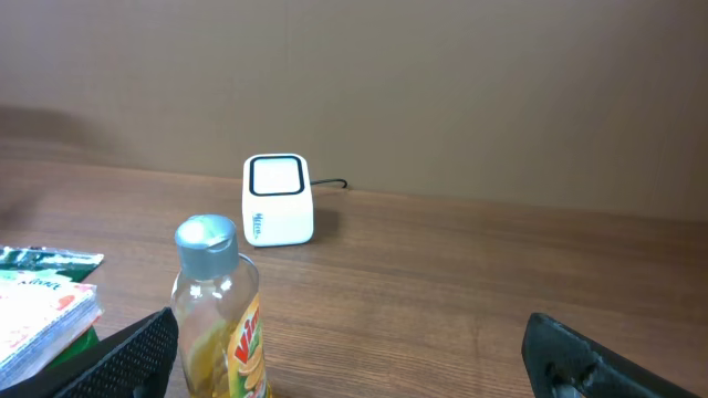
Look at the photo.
Q1. Between pixel (684, 353) and pixel (91, 174), how far is it?
A) 61.2 inches
B) 35.1 inches
A1. B) 35.1 inches

Q2. Between pixel (559, 249) and pixel (331, 372), how far is it?
A) 14.2 inches
B) 1.4 inches
C) 3.0 inches
D) 6.6 inches
A2. A) 14.2 inches

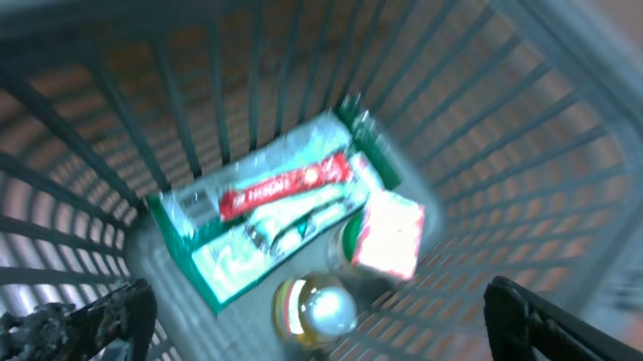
Q3. Between pixel (362, 293) and pixel (197, 77), how far is it?
A) 11.2 inches
B) 5.3 inches
A3. A) 11.2 inches

Q4. Between pixel (44, 133) and pixel (23, 153), how far is it?
A4. 0.6 inches

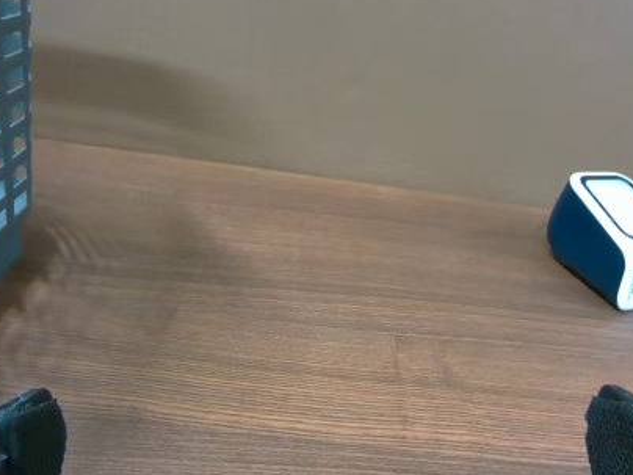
Q5. Between pixel (574, 246) and pixel (630, 416), how far is it?
A) 8.5 inches
B) 18.0 inches
A5. B) 18.0 inches

Q6. Between pixel (321, 367) and pixel (433, 279), how far is it?
A) 13.2 inches
B) 3.1 inches
C) 6.4 inches
A6. C) 6.4 inches

